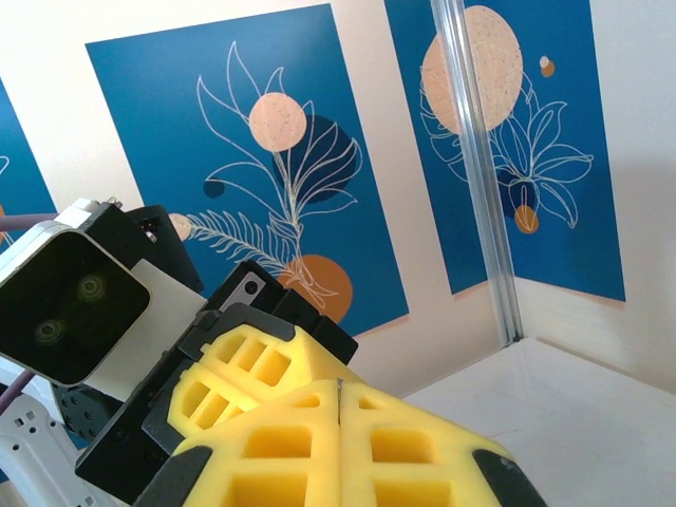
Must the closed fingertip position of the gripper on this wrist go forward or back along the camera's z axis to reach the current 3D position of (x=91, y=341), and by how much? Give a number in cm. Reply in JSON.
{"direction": "forward", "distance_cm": 4.6}

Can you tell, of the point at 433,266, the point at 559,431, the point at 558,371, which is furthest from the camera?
the point at 433,266

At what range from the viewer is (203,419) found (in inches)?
4.84

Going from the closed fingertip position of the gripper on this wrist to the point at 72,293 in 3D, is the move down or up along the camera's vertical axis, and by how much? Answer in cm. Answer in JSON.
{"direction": "up", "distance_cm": 2.1}

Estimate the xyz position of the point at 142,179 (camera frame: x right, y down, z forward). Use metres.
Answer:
(-0.316, -0.121, 0.674)

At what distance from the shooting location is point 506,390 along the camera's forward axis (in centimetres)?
74.4

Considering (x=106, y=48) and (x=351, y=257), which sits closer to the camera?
(x=106, y=48)

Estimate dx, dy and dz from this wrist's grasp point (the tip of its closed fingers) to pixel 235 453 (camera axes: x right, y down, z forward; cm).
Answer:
(-1.7, -0.3, -3.1)

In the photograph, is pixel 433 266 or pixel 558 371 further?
pixel 433 266

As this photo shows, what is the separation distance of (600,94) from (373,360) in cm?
60.2

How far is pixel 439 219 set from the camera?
34.15 inches

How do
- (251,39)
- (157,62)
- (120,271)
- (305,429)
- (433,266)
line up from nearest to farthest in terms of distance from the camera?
(305,429) → (120,271) → (157,62) → (251,39) → (433,266)

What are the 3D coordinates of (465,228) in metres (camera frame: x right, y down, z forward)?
(0.278, -0.053, 0.891)

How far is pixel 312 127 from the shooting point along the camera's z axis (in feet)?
2.49

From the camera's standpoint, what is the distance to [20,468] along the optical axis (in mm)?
392

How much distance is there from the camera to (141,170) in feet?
2.21

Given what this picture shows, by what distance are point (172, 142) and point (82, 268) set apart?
2.001ft

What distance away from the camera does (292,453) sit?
0.240 feet

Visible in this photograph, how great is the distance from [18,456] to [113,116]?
0.49 m

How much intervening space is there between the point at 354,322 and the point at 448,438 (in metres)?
0.77

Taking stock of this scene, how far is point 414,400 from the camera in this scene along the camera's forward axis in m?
0.79

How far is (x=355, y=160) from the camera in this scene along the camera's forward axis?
0.79m

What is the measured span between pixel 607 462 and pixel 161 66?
87.3 cm

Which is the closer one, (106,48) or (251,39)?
(106,48)

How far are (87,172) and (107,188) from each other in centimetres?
3.6

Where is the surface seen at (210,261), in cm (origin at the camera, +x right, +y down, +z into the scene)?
(-21.8, 1.4, 72.4)

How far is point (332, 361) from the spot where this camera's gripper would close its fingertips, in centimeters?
3.2
